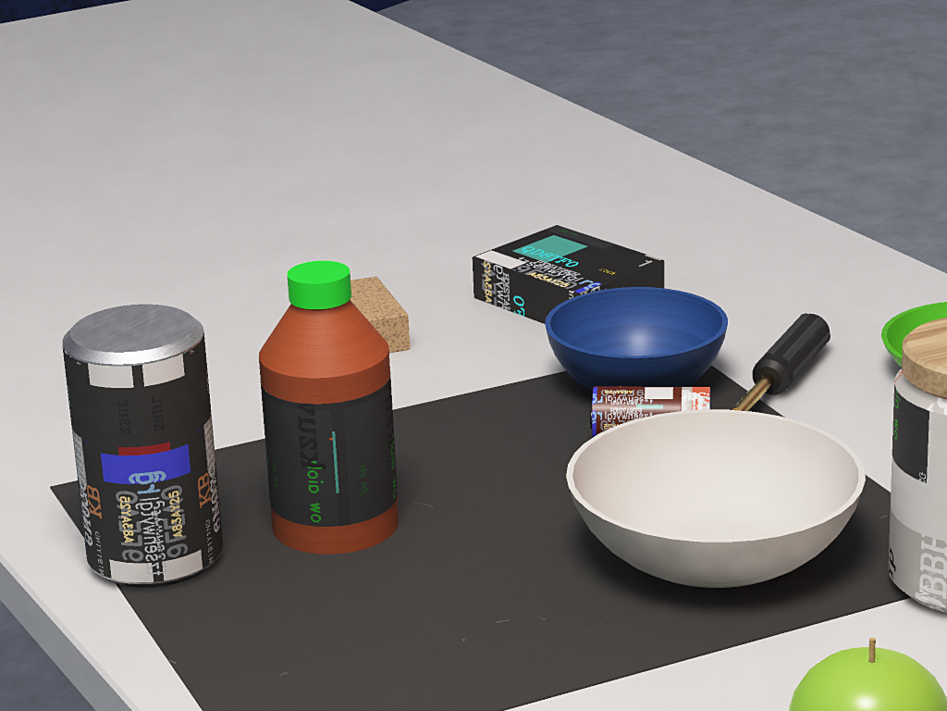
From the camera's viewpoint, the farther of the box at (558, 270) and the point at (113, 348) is the box at (558, 270).
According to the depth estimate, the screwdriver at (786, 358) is 1.3 meters from the camera.
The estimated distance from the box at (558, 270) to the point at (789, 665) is 0.4 meters.
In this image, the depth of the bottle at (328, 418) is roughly 1.2 meters.
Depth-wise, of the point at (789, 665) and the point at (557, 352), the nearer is the point at (789, 665).
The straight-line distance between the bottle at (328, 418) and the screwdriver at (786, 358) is 0.3 meters.
